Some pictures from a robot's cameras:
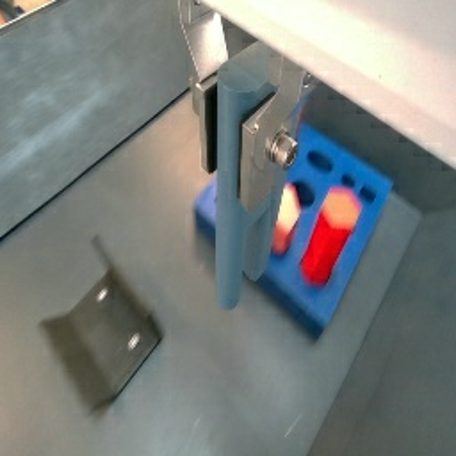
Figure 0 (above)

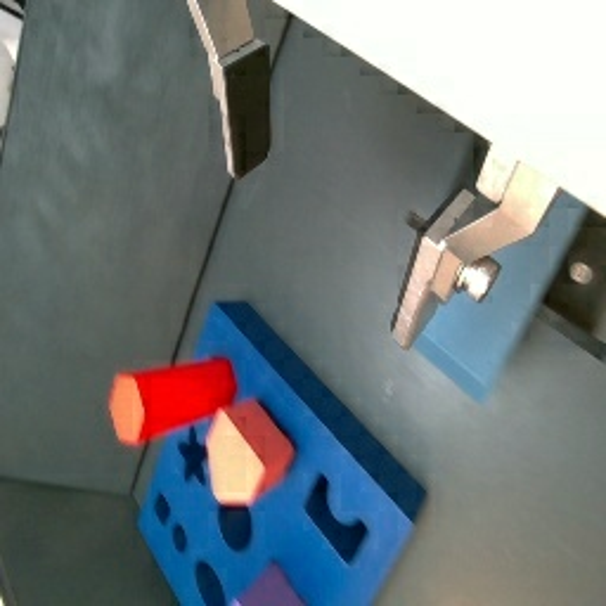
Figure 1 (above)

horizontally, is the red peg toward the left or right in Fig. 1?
Left.
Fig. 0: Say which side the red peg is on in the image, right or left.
Right.
